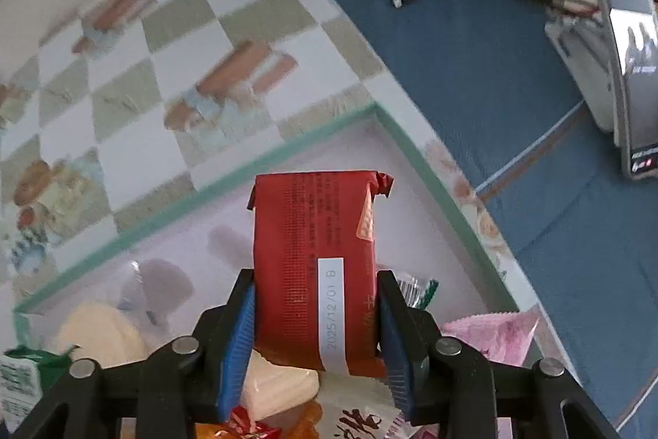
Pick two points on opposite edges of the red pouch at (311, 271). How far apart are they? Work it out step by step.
True span ≈ 3.9 cm
Endpoints: (253, 269), (375, 274)
Apparent span = √((375 - 253)² + (274 - 269)²) = 122 px
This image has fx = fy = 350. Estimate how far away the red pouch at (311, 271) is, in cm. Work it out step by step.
Depth = focal length × true span / apparent span = 350 × 3.9 / 122 = 11.2 cm
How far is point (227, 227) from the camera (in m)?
0.210
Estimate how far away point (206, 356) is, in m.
0.075
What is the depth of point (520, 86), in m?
0.225
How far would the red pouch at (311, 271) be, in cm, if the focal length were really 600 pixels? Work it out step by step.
Depth = focal length × true span / apparent span = 600 × 3.9 / 122 = 19.2 cm
